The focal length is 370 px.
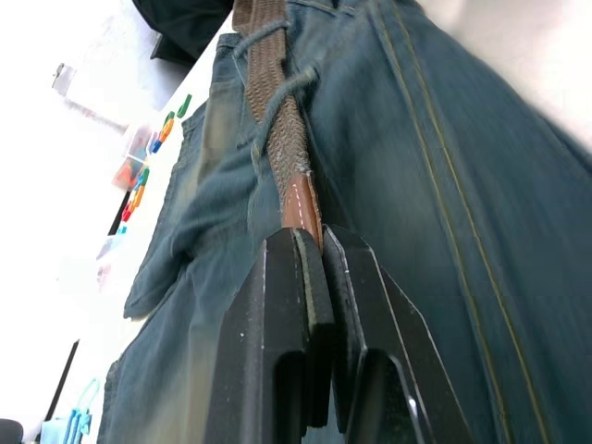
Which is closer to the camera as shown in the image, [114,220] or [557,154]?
[557,154]

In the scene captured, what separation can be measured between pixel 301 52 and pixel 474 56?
0.10 metres

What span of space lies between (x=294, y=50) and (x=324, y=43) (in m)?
0.03

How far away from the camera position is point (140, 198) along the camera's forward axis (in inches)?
24.51

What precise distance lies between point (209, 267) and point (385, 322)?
7.73 inches

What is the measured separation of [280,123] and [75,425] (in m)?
0.41

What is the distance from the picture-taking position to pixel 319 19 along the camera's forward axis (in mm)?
225

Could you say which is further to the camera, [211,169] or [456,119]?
[211,169]

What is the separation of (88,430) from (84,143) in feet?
1.78

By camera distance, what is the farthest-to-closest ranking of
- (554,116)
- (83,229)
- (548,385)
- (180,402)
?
(83,229), (180,402), (554,116), (548,385)

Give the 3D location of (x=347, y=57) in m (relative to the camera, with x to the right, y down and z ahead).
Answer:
(0.027, -0.077, 0.170)

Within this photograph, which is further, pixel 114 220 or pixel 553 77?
pixel 114 220

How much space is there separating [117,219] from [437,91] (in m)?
0.68

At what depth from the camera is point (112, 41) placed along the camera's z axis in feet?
2.74

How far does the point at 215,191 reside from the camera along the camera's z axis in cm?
25.3

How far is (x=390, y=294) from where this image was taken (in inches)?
2.60

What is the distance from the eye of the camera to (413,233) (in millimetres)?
117

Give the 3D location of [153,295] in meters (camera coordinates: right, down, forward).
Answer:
(-0.119, 0.065, 0.314)

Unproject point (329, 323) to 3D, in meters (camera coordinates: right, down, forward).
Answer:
(0.007, 0.017, 0.062)

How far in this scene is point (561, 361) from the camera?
0.265 feet

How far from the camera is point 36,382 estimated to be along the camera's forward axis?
20.35 inches

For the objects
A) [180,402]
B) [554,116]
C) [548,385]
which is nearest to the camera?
[548,385]

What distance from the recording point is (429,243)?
0.11 metres
